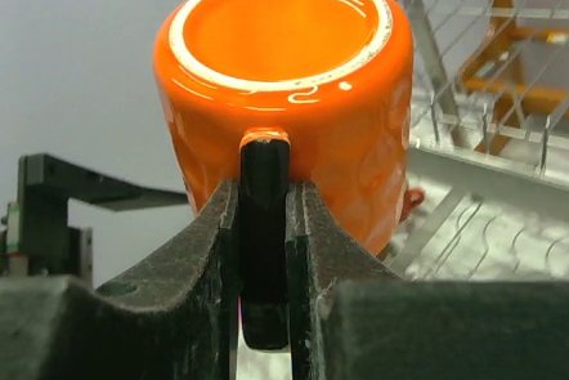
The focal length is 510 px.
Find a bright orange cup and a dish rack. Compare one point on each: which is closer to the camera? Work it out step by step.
Bright orange cup: pixel (295, 53), depth: about 16.2 cm
Dish rack: pixel (555, 159), depth: about 68.1 cm
Depths: 16.2 < 68.1
Answer: bright orange cup
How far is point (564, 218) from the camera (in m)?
0.239
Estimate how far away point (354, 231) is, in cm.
16.6
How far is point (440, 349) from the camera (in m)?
0.031
